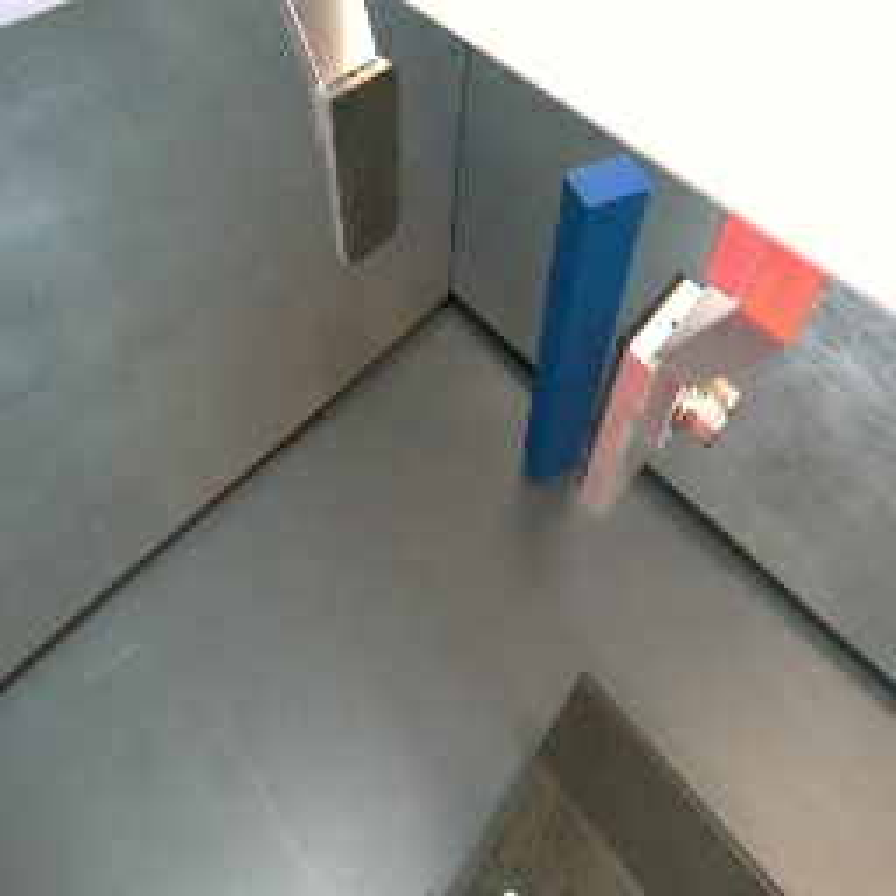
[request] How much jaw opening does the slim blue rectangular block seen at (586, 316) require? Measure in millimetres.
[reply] About 36 millimetres, judging by the image.
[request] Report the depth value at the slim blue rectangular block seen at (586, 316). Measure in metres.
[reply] 0.264 metres, roughly.
